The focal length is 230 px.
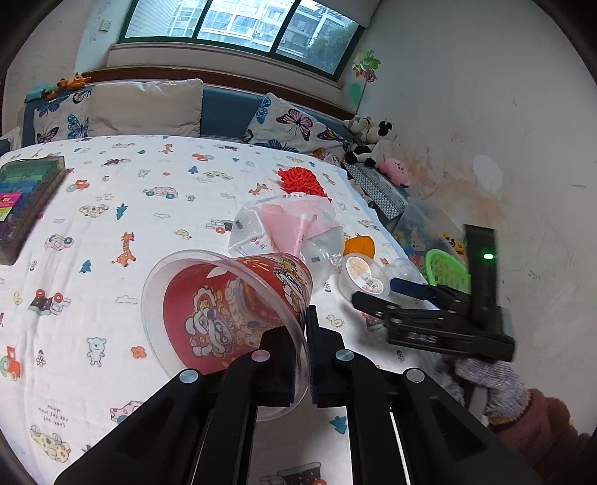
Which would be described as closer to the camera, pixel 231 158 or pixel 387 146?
pixel 231 158

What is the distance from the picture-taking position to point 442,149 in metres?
0.990

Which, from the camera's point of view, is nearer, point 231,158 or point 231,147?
point 231,158

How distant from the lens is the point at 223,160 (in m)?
0.413

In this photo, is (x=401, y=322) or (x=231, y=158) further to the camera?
(x=231, y=158)

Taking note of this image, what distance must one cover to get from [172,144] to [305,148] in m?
0.878

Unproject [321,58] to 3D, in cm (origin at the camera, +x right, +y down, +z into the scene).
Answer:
(21.3, -179.0, 152.2)

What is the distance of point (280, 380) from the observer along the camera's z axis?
69 mm

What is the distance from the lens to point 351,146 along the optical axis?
1350mm

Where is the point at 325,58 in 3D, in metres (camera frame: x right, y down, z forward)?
(0.256, -1.807, 1.533)

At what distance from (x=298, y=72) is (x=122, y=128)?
4.877 feet

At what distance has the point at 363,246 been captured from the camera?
1.061ft

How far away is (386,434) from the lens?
41 millimetres

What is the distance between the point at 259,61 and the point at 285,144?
100.3cm

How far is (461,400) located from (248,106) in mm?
1330

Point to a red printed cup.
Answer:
(231, 310)

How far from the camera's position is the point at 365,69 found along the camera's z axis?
1103 mm

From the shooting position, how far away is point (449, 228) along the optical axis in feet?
3.254
